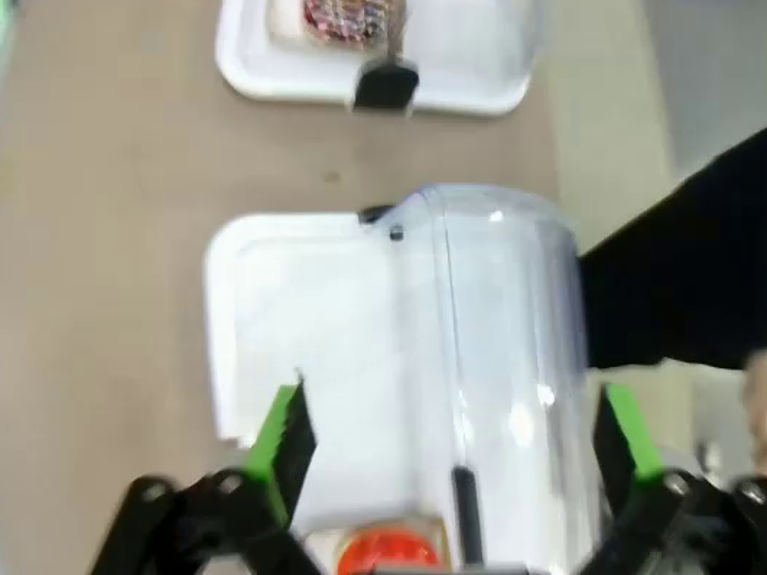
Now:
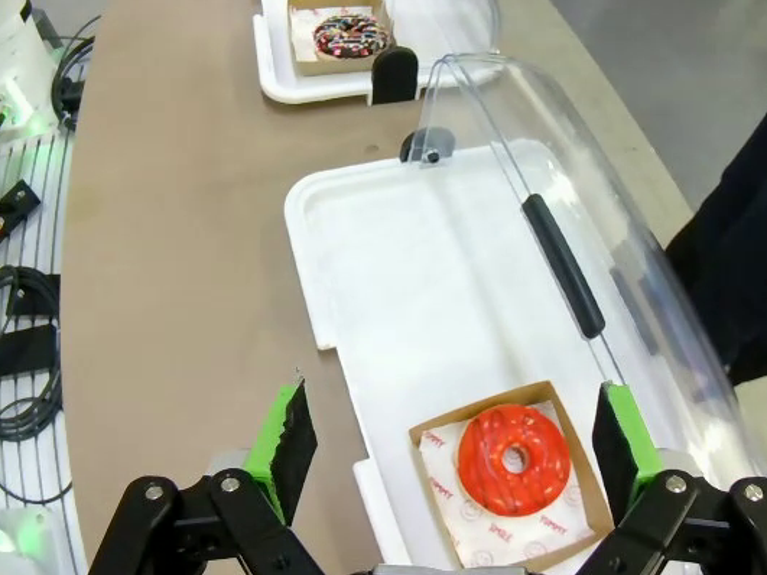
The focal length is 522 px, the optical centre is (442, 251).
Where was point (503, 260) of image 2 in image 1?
[440, 361]
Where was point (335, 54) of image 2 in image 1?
[320, 29]
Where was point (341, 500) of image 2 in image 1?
[225, 561]
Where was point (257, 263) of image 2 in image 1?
[173, 307]
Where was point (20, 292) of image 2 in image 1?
out of view
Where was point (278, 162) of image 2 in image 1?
[218, 172]
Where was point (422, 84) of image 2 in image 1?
[417, 106]
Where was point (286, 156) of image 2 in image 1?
[229, 166]
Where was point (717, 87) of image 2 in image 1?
[755, 73]
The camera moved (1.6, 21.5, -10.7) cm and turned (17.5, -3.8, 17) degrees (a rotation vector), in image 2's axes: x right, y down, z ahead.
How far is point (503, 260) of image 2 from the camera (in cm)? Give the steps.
Same point in image 1: (440, 361)
Lens distortion: small
Without the rotation = (440, 361) rotated by (-17.5, 3.8, -17) degrees = (538, 533)
Parallax in y = 533 - 260 = 273 px
Pixels from centre = 533 - 251 = 282 px
Depth = (focal length × move down - pixels from centre × move ahead) / parallax = (522 × 21.5 - 282 × (-10.7)) / 273 = (11223 - (-3017.4)) / 273 = 14240.4 / 273 = 52.2 cm
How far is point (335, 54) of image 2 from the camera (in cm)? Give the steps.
Same point in image 1: (320, 29)
Lens distortion: too large to triangulate
Depth ≈ 58.7 cm
